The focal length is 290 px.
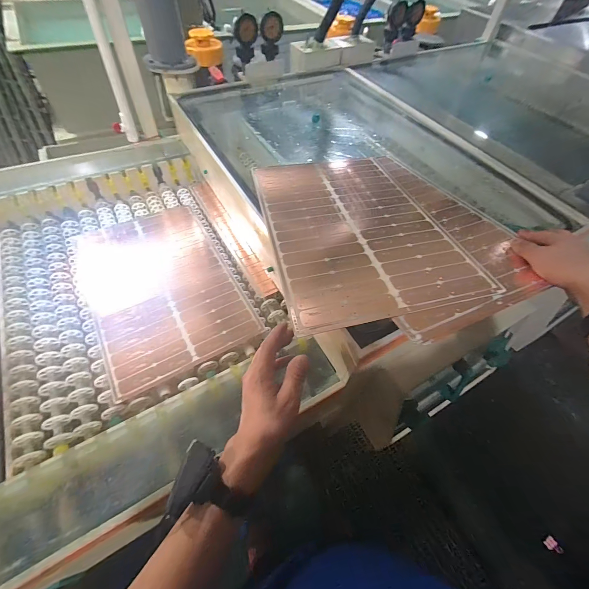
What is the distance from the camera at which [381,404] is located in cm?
66.0

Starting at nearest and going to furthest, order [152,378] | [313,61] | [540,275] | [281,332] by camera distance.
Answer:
[281,332] < [540,275] < [152,378] < [313,61]

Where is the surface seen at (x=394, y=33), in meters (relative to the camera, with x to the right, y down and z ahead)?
(0.371, -0.963, 1.076)

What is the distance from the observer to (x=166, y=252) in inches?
30.51

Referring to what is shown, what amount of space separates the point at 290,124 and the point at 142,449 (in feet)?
2.892

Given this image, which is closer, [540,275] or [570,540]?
[540,275]

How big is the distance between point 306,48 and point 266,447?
46.21 inches

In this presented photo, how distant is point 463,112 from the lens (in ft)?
4.356

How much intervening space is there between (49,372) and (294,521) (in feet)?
3.195

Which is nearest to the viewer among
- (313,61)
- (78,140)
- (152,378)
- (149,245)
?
(152,378)

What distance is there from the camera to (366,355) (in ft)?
1.451

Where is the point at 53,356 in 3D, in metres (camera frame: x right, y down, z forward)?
(-0.484, 0.124, 0.603)

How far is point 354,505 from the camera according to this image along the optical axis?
821 millimetres

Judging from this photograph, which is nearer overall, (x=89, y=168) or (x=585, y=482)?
(x=89, y=168)

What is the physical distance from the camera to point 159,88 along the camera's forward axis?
91.1 cm

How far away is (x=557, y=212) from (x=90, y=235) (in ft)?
3.609

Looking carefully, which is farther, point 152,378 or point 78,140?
point 78,140

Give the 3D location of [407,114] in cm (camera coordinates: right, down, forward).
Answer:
(33.7, -53.3, 86.4)

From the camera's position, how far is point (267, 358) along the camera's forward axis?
1.238 ft

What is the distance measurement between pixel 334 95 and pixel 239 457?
1145mm

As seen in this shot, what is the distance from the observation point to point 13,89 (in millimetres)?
1573

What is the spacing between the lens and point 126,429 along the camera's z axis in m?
0.473

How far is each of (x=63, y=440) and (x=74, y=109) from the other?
6.807 ft
